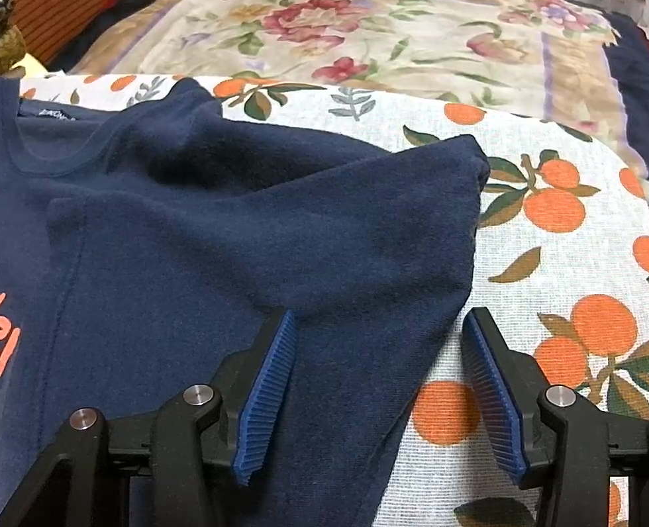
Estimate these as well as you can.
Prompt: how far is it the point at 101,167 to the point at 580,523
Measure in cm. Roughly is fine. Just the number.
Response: 22

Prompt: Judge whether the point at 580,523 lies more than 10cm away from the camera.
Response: no

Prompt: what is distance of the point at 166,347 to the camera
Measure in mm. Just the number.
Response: 124

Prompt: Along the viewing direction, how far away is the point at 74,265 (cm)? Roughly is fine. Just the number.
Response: 15

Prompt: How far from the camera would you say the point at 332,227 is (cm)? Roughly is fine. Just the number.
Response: 14

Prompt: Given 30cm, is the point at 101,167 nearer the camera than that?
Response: yes

